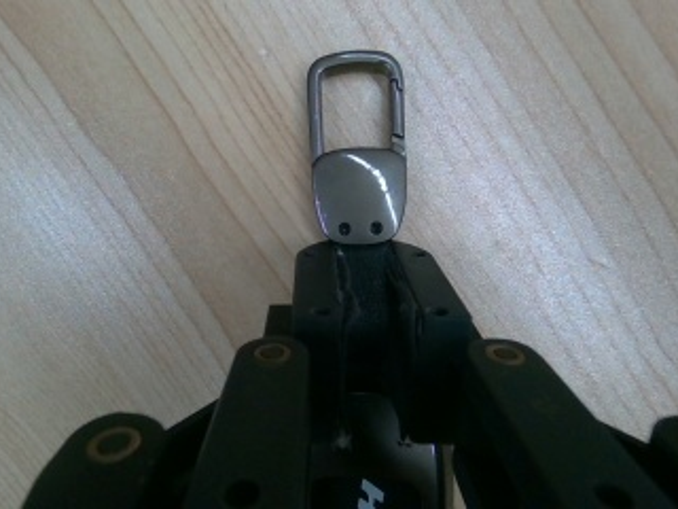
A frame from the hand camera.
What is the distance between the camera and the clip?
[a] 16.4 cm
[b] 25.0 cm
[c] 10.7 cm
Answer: c
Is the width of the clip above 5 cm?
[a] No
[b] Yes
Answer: a
